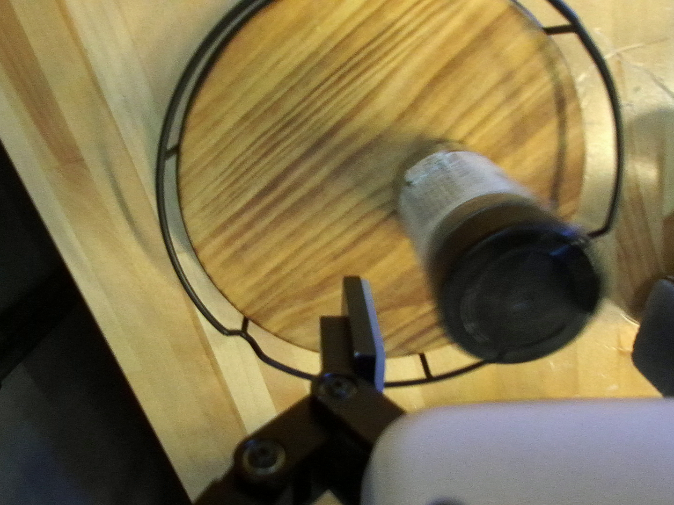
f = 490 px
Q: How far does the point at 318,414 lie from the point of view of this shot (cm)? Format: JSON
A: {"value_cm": 10.3}
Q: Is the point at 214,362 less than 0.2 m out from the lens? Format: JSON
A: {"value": false}
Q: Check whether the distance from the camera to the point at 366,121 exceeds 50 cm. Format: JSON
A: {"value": false}
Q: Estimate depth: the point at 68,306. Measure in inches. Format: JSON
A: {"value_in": 21.1}
